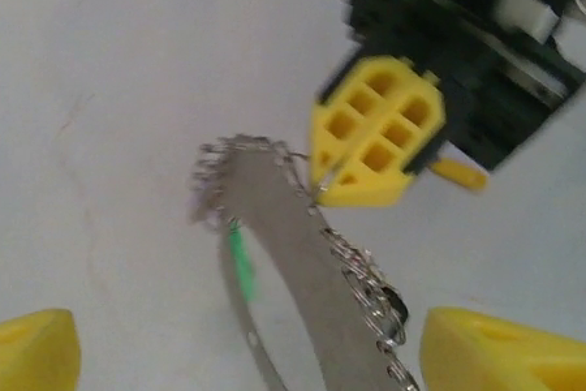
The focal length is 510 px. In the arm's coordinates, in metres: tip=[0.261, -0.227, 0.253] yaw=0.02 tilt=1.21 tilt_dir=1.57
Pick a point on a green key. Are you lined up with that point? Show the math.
Green key: pixel (238, 257)
Where the gripper would land if lowered straight down: below the picture
Offset right in the picture ≈ 0.004 m
Offset up in the picture ≈ 0.157 m
Picture right, in the arm's axes = (cos(yaw), sin(yaw)) = (cos(0.02), sin(0.02)) = (1.000, 0.020)
Picture up, in the arm's axes = (-sin(yaw), cos(yaw)) = (-0.020, 1.000)
Move = offset right · picture right + offset up · picture up = 0.004 · (1.000, 0.020) + 0.157 · (-0.020, 1.000) = (0.001, 0.157) m
New position = tip + move = (0.261, -0.227) + (0.001, 0.157) = (0.262, -0.070) m
Distance to move = √(0.001² + 0.157²) = 0.157 m
Lined up (within 0.02 m)? 0.157 ≥ 0.02, so no
